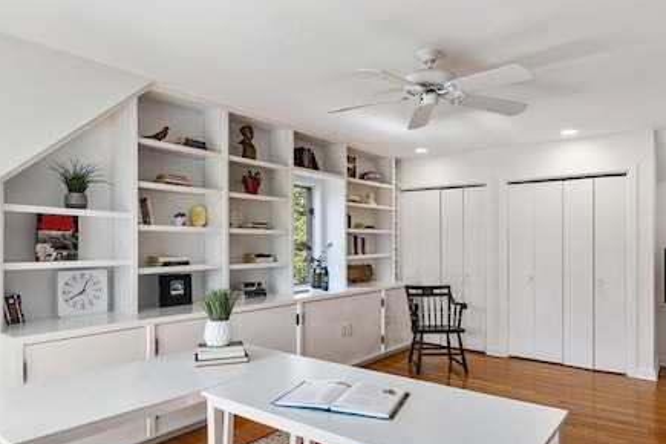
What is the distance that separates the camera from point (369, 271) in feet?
18.1

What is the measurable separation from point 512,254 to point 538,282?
1.31ft

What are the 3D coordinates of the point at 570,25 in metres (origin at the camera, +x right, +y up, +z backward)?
(1.17, 0.96, -2.23)

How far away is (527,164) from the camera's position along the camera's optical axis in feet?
15.8

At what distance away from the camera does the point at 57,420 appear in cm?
152

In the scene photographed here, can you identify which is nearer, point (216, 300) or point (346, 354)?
point (216, 300)

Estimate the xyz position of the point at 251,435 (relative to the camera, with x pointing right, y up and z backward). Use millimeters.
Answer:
(-538, -1442, -3043)

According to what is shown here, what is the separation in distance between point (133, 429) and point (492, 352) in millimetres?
3695

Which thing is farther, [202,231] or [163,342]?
[202,231]

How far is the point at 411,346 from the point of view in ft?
16.9

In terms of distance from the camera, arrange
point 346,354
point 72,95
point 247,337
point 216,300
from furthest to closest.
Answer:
point 346,354
point 247,337
point 72,95
point 216,300

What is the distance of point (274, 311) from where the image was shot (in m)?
3.71

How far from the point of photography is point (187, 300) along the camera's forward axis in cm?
356

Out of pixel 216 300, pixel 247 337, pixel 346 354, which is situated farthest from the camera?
pixel 346 354

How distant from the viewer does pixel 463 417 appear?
1457 millimetres

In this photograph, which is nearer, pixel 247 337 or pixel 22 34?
pixel 22 34

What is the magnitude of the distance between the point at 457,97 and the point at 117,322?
240 centimetres

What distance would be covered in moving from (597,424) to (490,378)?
3.87 ft

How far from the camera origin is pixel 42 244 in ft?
9.42

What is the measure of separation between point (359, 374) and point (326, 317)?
7.55 ft

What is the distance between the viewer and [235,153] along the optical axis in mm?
4114

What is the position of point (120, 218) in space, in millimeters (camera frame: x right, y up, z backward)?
(-1381, 16, -3109)

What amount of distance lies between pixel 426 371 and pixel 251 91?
307cm
